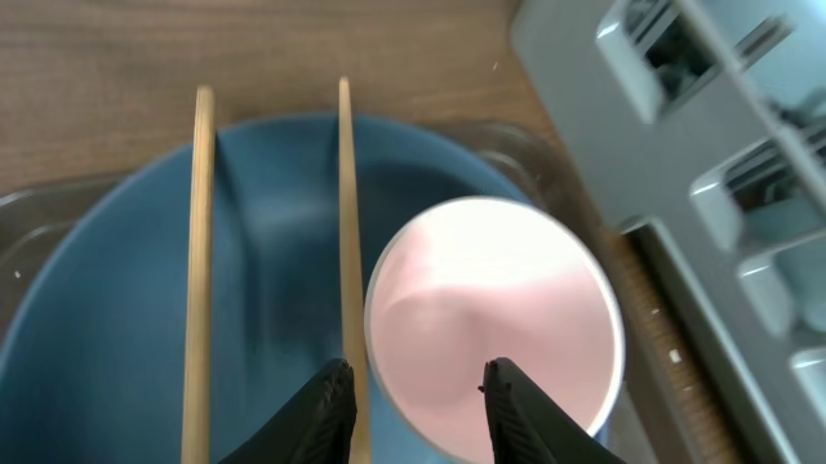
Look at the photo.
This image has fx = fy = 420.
What's the fingertip-to-target distance if the target is the pale-pink cup? roughly 2.1 inches
